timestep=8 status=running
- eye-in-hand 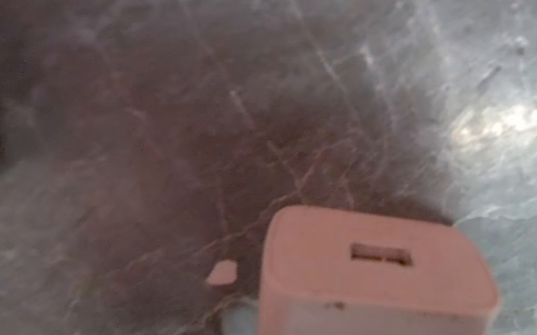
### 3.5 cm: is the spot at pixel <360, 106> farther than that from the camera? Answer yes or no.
Yes

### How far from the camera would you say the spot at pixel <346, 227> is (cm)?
7.5 cm

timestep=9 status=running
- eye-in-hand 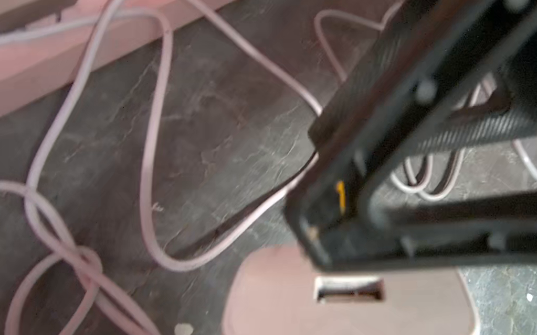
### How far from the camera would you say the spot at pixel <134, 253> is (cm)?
19.3 cm

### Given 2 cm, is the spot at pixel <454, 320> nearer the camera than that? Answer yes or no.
No

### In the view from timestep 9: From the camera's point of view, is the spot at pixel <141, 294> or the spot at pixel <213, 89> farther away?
The spot at pixel <213, 89>

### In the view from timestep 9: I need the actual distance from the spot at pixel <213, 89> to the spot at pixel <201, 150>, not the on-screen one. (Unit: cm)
3.6 cm

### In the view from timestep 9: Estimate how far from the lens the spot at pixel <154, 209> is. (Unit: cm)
20.0 cm

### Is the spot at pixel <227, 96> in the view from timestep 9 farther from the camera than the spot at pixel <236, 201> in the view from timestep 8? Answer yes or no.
Yes

